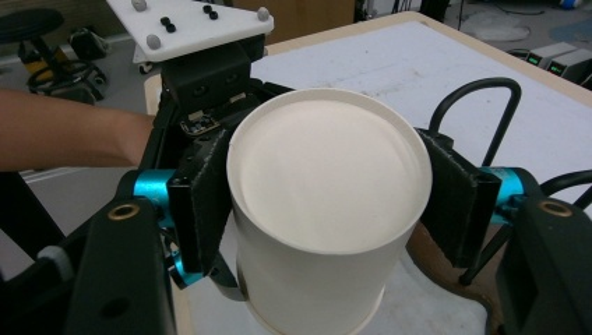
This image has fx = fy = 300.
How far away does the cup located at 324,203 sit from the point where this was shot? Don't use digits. eight centimetres
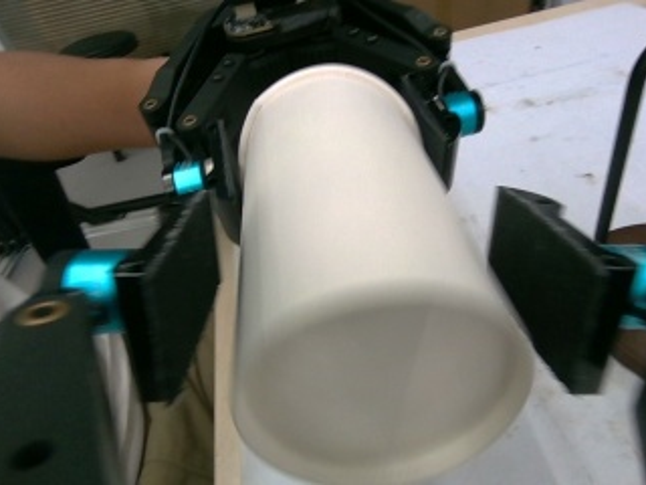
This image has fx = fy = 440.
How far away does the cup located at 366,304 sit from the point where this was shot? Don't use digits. seven centimetres
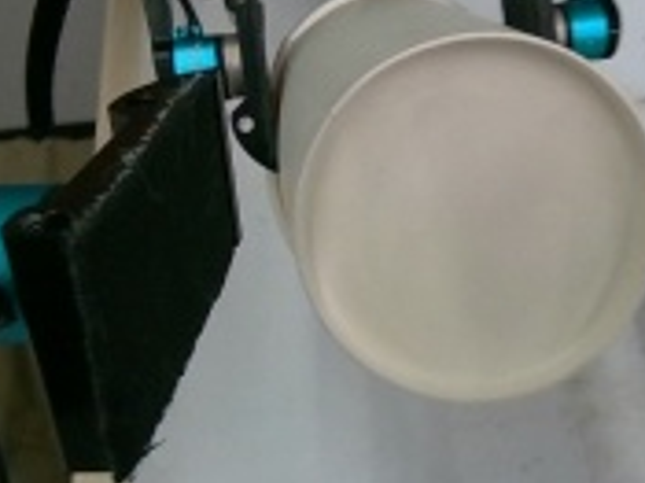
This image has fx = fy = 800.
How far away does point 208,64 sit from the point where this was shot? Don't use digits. seventeen centimetres
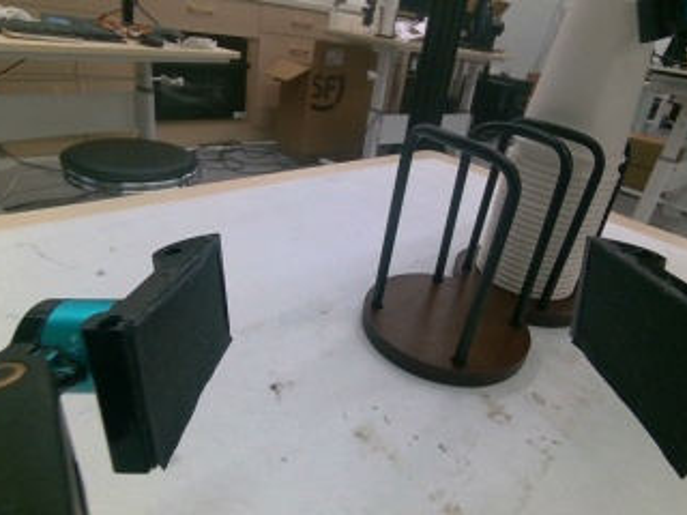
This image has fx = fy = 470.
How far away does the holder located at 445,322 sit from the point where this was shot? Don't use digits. twenty-nine centimetres
